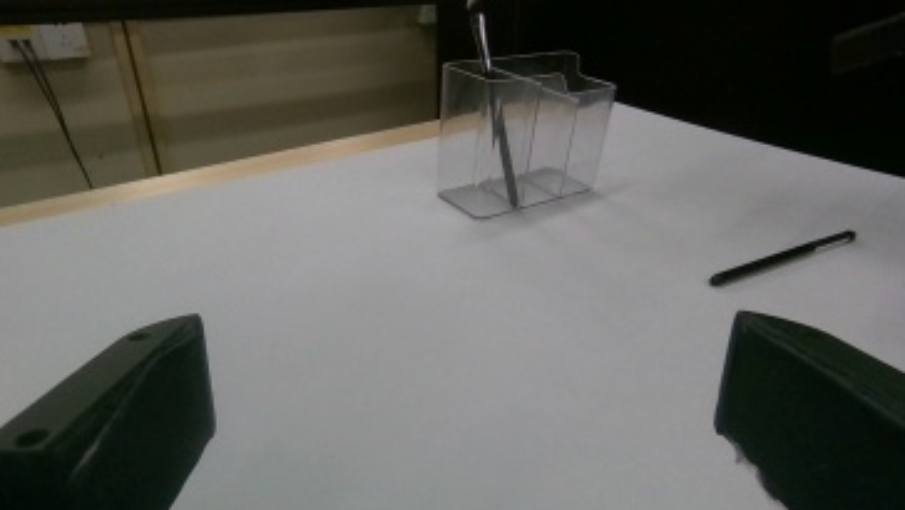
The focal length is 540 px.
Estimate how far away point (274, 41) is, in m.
1.438
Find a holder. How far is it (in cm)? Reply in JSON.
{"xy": [535, 105], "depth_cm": 37.2}
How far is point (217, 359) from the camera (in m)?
0.268
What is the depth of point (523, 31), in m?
1.342
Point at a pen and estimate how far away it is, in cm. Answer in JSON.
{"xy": [844, 237], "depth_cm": 38.7}
